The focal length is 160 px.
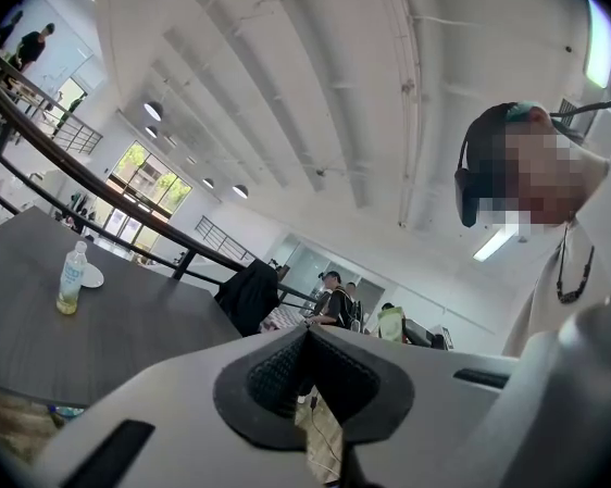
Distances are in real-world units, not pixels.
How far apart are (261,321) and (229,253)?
435.0cm

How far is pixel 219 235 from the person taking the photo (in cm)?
548.5

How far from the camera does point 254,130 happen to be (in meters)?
3.262

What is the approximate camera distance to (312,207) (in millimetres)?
4274

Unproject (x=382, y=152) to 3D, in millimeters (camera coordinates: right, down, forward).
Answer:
(1144, -1378, 2175)

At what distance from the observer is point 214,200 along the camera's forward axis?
6.531m

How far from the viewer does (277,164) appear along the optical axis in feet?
13.033

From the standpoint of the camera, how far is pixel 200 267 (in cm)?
208.2

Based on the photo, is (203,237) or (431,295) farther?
(203,237)

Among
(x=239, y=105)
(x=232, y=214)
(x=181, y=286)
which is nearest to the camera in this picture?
(x=181, y=286)

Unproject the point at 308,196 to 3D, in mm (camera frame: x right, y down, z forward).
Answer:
(71, -1317, 4451)

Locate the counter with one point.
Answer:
(127, 326)

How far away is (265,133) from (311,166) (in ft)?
4.323

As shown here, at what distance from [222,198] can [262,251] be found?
3457 mm

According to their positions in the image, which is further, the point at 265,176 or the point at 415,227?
the point at 265,176

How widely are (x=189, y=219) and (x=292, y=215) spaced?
4604mm

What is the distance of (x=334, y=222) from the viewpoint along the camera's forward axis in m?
3.866

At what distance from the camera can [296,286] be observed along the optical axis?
15.976 ft
